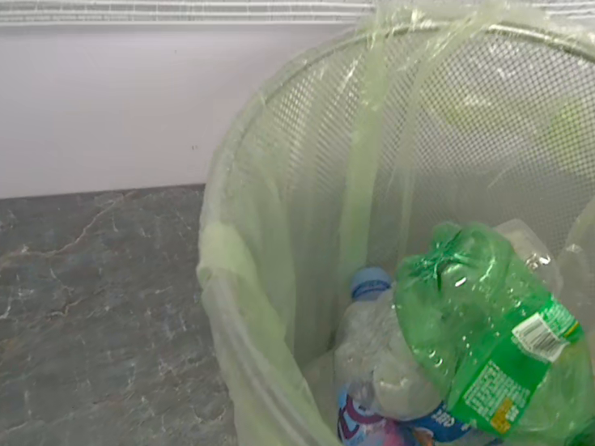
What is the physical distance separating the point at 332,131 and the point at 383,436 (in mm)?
167

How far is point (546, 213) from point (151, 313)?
0.35m

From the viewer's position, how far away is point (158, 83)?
1.719 ft

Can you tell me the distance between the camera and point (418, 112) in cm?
33.0

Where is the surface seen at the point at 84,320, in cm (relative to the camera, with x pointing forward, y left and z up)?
(51.4, 18.1, -7.9)

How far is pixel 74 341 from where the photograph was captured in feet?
1.65

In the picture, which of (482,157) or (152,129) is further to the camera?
(152,129)

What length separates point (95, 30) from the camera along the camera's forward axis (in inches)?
18.98

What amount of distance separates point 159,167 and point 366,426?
1.219 feet

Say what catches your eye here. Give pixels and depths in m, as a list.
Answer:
- green bottle (500, 341): 0.278 m

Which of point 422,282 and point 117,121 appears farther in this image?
point 117,121

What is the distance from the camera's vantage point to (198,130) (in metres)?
0.57

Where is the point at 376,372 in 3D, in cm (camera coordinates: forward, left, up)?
(30.6, -4.6, -7.8)

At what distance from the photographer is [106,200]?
23.51 inches

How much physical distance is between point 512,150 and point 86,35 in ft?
1.18

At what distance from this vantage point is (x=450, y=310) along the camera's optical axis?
0.28 meters

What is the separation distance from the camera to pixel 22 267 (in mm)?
550

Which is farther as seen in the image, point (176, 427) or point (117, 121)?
point (117, 121)
